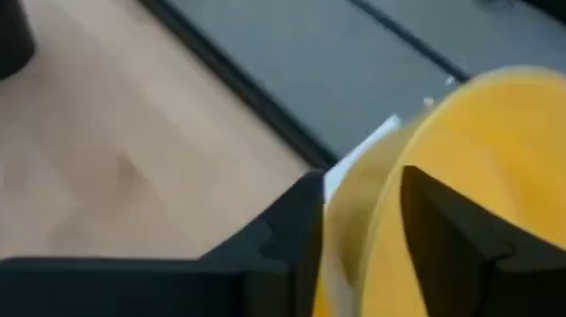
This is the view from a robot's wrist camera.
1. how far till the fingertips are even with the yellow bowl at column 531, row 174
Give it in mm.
34
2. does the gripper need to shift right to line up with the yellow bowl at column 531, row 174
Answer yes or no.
yes
